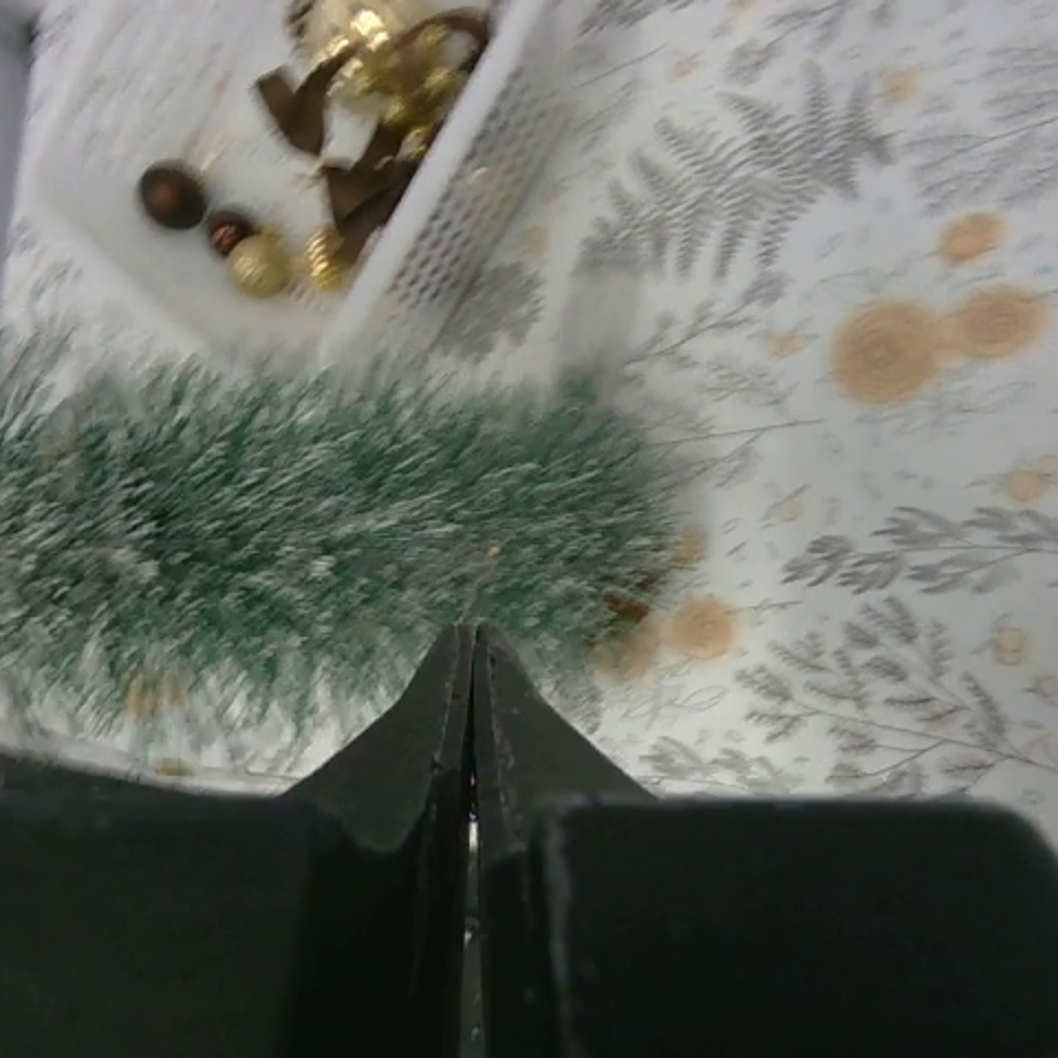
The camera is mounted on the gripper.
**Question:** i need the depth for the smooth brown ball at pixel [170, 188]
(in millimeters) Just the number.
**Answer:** 583

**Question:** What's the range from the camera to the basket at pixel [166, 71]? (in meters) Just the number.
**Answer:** 0.591

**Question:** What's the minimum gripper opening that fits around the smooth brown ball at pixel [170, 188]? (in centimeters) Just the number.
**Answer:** 4.2

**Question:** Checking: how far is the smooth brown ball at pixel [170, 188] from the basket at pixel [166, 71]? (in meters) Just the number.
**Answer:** 0.086

